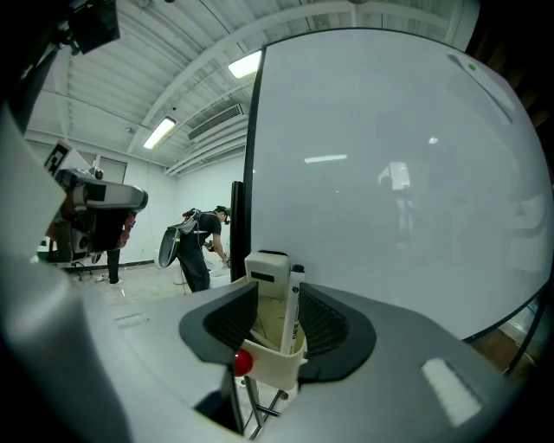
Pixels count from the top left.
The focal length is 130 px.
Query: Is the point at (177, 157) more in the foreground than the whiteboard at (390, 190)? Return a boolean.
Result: False
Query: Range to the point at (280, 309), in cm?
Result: Approx. 15.0 centimeters.
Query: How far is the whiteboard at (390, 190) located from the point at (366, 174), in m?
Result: Approx. 0.040 meters.
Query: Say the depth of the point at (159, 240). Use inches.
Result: Approx. 123.2 inches.
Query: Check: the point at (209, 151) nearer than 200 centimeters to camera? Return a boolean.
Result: False
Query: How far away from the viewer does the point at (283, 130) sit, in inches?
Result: Approx. 8.1 inches.
